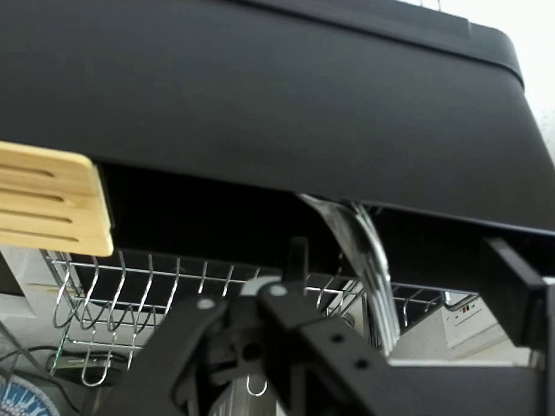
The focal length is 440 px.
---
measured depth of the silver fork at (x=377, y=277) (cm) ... 15
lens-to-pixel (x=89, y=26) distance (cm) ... 17
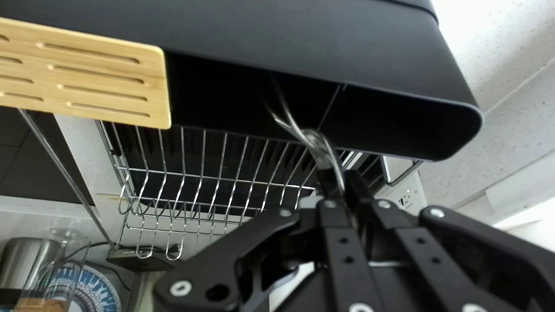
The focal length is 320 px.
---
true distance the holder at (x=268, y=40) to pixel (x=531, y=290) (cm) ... 15
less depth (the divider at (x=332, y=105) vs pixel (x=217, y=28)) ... pixel (x=217, y=28)
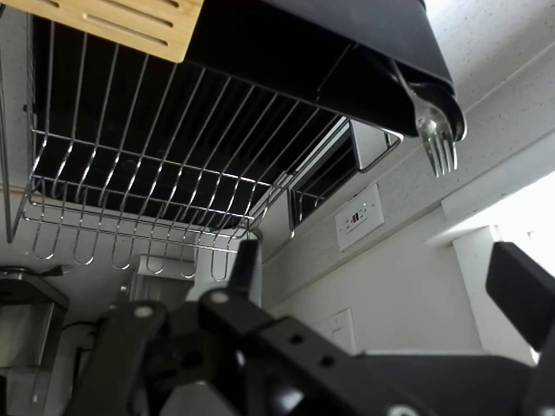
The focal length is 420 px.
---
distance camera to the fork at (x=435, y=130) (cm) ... 31
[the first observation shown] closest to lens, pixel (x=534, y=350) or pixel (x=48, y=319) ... pixel (x=534, y=350)
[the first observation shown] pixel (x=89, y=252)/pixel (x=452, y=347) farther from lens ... pixel (x=452, y=347)
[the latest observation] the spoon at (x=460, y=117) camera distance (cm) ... 30
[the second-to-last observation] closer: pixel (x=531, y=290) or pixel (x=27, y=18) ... pixel (x=531, y=290)
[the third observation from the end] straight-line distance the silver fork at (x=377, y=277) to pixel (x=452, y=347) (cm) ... 55
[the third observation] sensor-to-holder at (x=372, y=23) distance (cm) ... 28
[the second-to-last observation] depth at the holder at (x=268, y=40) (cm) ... 17
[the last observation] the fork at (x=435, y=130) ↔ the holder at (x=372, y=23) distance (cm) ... 9
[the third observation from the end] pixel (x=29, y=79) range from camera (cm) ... 15
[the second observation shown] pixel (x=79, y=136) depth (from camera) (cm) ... 53
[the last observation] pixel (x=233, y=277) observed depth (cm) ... 13
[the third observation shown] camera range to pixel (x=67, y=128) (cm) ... 48
